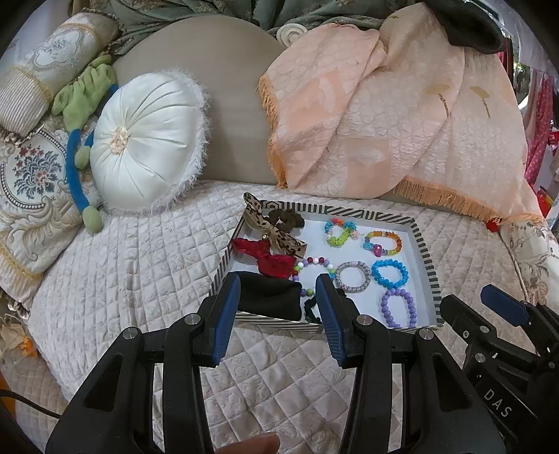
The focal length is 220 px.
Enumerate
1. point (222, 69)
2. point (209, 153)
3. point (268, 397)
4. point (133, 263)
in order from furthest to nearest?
point (209, 153) > point (222, 69) > point (133, 263) > point (268, 397)

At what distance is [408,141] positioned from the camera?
35.8cm

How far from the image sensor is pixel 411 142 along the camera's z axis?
355 millimetres

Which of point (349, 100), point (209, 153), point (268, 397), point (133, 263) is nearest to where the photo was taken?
point (268, 397)

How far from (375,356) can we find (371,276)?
0.938 ft

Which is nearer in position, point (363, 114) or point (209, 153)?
point (363, 114)

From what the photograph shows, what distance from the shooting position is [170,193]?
1.430 ft

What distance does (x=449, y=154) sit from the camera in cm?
34.5

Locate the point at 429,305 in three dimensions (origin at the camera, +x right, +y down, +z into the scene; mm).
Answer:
(233, 116, 253)

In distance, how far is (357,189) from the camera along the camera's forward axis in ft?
1.482

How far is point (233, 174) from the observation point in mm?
570

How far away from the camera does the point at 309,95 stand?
374mm

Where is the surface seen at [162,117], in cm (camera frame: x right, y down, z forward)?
(-24.9, -24.3, 37.7)

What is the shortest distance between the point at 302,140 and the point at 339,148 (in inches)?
3.40

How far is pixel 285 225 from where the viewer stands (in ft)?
1.178

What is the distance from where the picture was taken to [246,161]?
53.9cm

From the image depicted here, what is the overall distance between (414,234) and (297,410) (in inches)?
13.83

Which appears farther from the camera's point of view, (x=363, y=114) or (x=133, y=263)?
(x=363, y=114)

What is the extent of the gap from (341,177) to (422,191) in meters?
0.199

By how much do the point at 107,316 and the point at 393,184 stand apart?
61.3 cm

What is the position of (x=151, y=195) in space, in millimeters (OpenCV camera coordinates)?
(-281, -75, 421)

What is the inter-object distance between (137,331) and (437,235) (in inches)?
20.10

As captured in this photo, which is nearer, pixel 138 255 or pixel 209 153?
pixel 138 255
